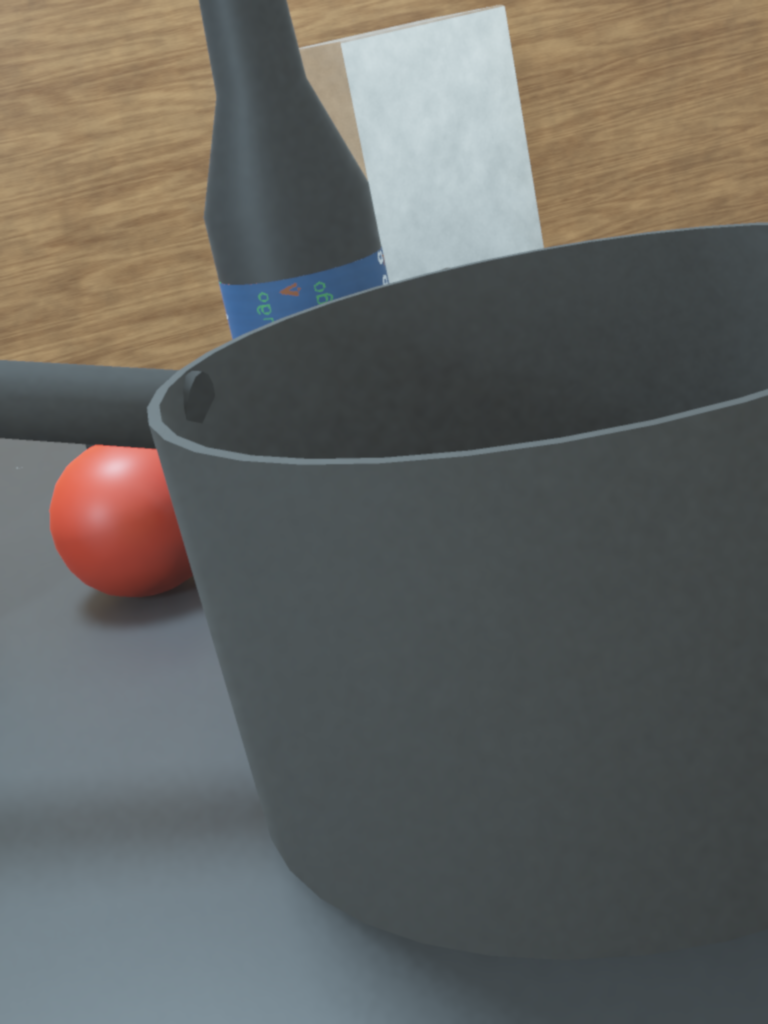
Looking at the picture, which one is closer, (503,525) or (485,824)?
(503,525)

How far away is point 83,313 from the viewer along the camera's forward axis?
287.5 cm

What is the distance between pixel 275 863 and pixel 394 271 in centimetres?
233.5

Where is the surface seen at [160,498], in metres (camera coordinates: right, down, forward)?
(-0.082, -0.005, 0.526)

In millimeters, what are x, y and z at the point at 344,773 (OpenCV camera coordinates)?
(-9, 57, 310)

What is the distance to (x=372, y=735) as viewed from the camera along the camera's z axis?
0.979ft

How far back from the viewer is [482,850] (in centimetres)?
29.7

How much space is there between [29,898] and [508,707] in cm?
15.7

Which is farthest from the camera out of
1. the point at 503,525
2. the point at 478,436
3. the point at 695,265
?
the point at 478,436

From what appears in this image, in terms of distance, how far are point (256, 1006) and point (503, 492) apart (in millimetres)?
129

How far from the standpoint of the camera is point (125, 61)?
2.77 m

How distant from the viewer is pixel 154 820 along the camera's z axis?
1.286 ft

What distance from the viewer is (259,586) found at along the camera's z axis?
0.30 m

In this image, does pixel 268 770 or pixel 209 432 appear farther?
pixel 209 432

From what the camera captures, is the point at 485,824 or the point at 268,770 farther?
the point at 268,770

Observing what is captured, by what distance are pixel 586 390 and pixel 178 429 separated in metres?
0.15

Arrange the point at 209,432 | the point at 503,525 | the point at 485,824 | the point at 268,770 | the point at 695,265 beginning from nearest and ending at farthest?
the point at 503,525 → the point at 485,824 → the point at 268,770 → the point at 209,432 → the point at 695,265

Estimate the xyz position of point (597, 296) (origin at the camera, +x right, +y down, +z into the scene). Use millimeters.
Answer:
(66, -67, 444)

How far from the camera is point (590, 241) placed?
1.440 ft

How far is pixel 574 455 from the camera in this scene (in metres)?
0.26

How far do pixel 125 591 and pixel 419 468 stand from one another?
0.29 metres

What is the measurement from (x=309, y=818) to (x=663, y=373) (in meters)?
0.19

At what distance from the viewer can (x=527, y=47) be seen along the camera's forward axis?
3.00 metres
